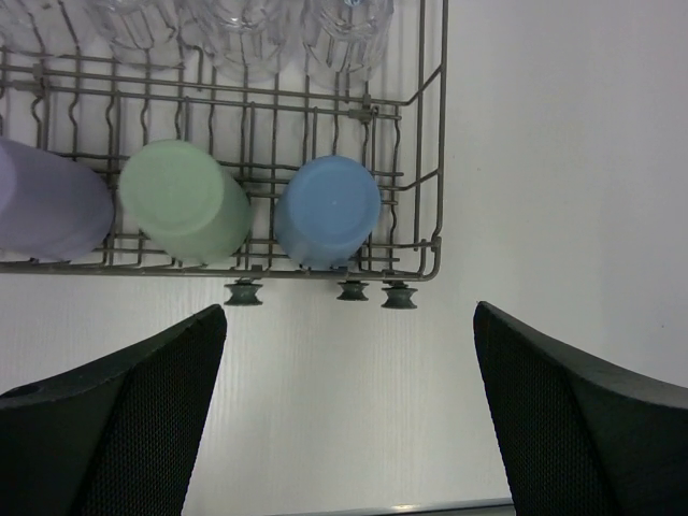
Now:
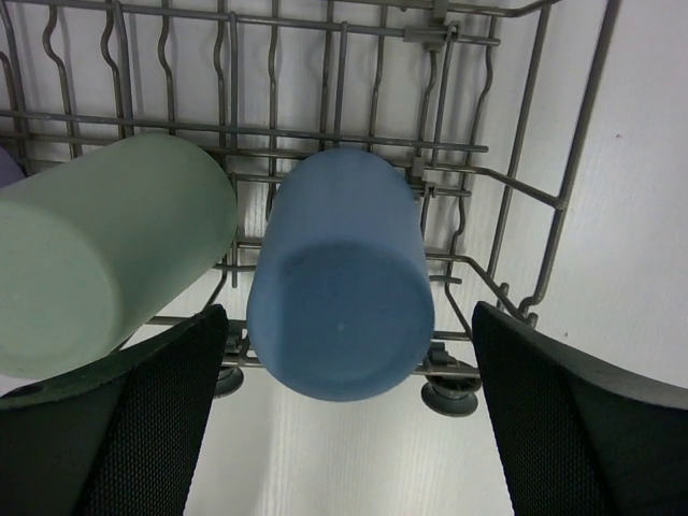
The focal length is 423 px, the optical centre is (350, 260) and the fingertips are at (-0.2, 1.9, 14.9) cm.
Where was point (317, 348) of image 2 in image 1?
[323, 214]
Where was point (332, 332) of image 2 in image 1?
[330, 205]
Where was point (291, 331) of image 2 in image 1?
[310, 204]
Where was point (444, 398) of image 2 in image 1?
[395, 296]
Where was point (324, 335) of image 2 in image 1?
[326, 207]
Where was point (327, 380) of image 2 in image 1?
[329, 232]
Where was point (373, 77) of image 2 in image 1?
[333, 137]
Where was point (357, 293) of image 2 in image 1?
[341, 184]
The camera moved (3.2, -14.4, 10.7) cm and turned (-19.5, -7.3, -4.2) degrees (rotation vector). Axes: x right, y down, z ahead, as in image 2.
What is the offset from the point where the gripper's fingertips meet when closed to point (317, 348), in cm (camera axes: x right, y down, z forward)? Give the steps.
Same point in image 1: (323, 214)
Lens distortion: small
Corrected for the turn = (323, 214) rotated by (19.5, 7.3, 4.2) degrees = (387, 56)
Disparity in y = 56 - 348 = -292 px
Pixels from centre = 56 - 260 = -204 px
Depth = (focal length * move down - pixels from centre * move ahead) / disparity = (423 * (-14.4) - (-204) * 10.7) / (-292) = (-6091.2 - (-2182.8)) / (-292) = -3908.4 / (-292) = 13.4 cm
Right of the camera = (x - centre x) * depth / focal length = (317 - 350) * 13.4 / 423 = -1.0 cm
Down from the camera = (y - centre y) * depth / focal length = (348 - 260) * 13.4 / 423 = 2.8 cm
From the fingertips = (right, down, depth) - fingertips = (-1.0, 2.8, 13.4) - (-0.2, 1.9, 14.9) = (-0.8, 0.9, -1.5) cm
Is that point where the fingertips would close? yes
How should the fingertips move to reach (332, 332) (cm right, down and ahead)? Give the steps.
Same point in image 1: (330, 205)
Lens distortion: small
Corrected for the turn = (330, 205) rotated by (19.5, 7.3, 4.2) degrees = (396, 45)
Disparity in y = 45 - 332 = -287 px
Pixels from centre = 45 - 260 = -215 px
Depth = (focal length * move down - pixels from centre * move ahead) / disparity = (423 * (-14.4) - (-215) * 10.7) / (-287) = (-6091.2 - (-2300.5)) / (-287) = -3790.7 / (-287) = 13.2 cm
Right of the camera = (x - centre x) * depth / focal length = (332 - 350) * 13.2 / 423 = -0.6 cm
Down from the camera = (y - centre y) * depth / focal length = (332 - 260) * 13.2 / 423 = 2.2 cm
From the fingertips = (right, down, depth) - fingertips = (-0.6, 2.2, 13.2) - (-0.2, 1.9, 14.9) = (-0.4, 0.3, -1.7) cm
Is that point where the fingertips would close? maybe
